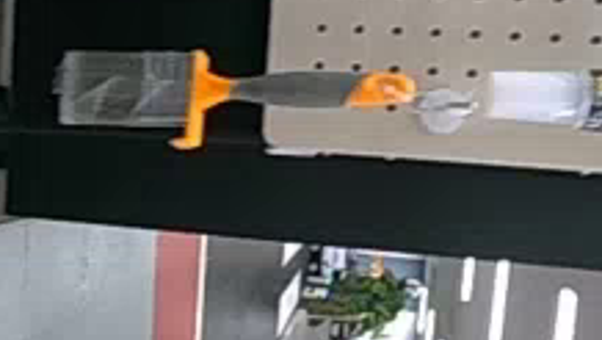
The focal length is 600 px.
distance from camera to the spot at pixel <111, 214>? 537 mm
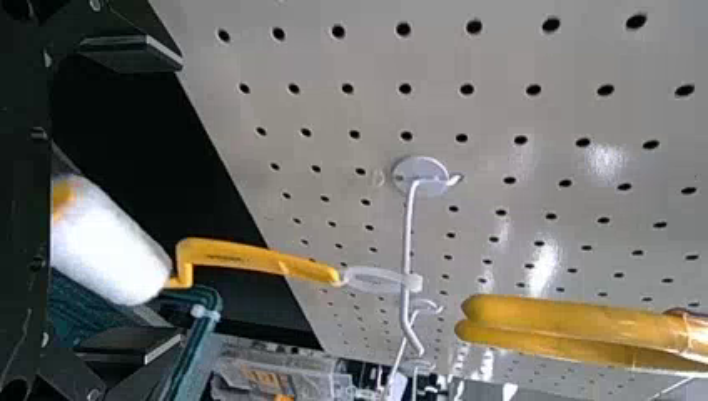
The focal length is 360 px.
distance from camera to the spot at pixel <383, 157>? 212 mm
